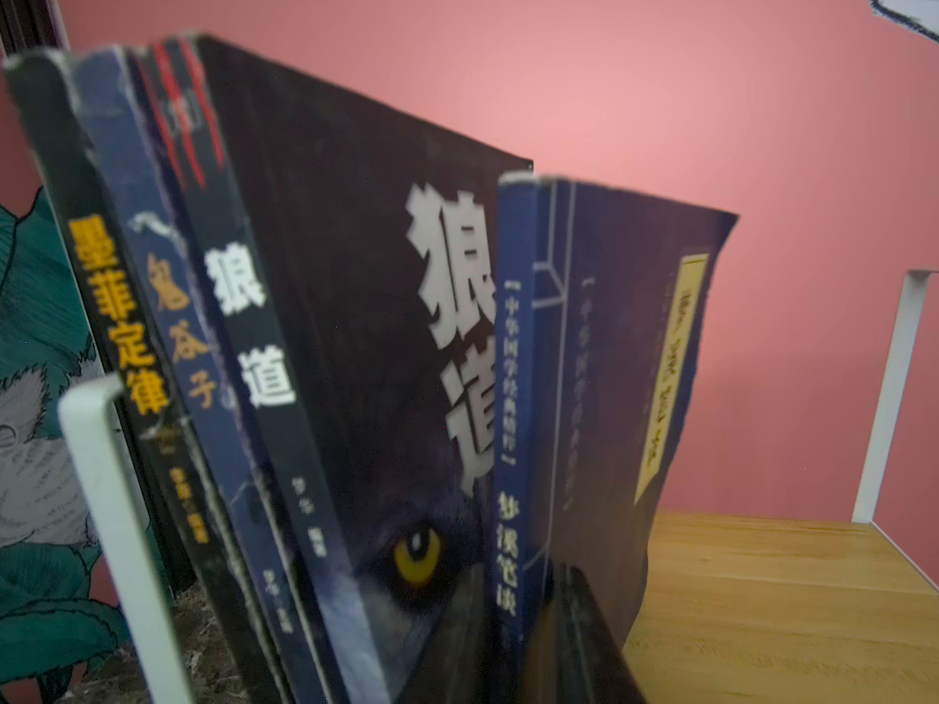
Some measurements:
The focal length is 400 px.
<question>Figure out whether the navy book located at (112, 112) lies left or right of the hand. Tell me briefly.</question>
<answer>For the navy book located at (112, 112), it's left.</answer>
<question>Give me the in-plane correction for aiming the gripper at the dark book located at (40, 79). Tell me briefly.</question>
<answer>Needs 83 mm left and 97 mm up to point at the dark book located at (40, 79).</answer>
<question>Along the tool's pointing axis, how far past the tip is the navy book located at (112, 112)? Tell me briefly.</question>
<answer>It's 21 mm.</answer>
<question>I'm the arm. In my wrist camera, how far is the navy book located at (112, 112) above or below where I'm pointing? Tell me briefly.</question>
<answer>Shift 92 mm up to line up.</answer>
